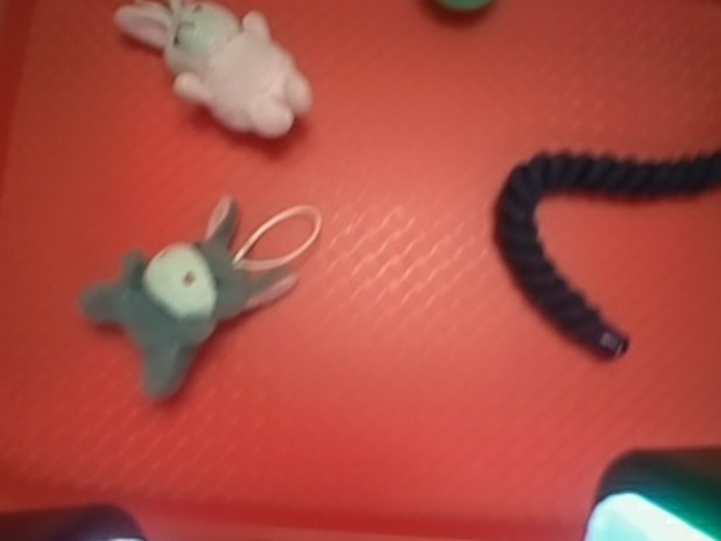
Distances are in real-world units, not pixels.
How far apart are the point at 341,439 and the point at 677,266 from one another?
18.1 cm

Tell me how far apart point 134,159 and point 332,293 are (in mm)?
114

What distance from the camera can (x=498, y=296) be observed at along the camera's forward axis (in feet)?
0.89

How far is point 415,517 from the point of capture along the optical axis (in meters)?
0.25

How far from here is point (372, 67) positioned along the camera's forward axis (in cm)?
29.1

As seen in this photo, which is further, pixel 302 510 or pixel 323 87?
pixel 323 87

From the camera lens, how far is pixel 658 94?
29.0 centimetres

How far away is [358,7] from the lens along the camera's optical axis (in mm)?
297

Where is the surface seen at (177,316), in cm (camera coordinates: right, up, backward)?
(-7.3, -1.8, -23.1)

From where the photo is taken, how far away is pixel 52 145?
284 mm

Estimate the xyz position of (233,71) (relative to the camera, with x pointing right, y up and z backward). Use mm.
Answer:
(-54, 85, -256)

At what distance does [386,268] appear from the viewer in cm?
27.3

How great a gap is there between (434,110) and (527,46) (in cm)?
5.8

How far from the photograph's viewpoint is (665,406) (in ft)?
0.86

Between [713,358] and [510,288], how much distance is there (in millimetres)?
105

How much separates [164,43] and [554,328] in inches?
8.56

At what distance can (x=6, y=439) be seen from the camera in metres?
0.26

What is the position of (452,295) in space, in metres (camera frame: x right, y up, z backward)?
(0.042, -0.011, -0.270)

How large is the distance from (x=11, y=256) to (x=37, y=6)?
0.13 metres
